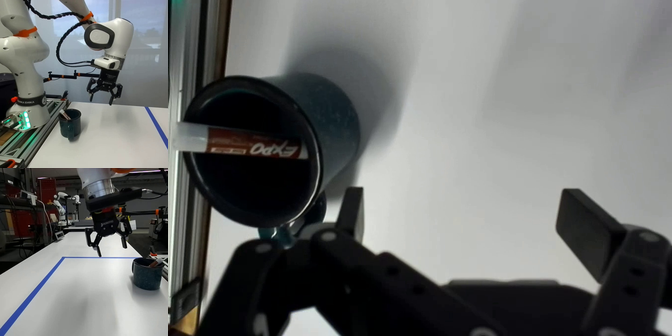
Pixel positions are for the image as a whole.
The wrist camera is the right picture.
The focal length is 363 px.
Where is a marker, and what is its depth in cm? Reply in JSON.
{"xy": [256, 141], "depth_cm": 25.0}
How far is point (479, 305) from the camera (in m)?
0.087
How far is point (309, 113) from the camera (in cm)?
22.9
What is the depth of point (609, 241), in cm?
12.4
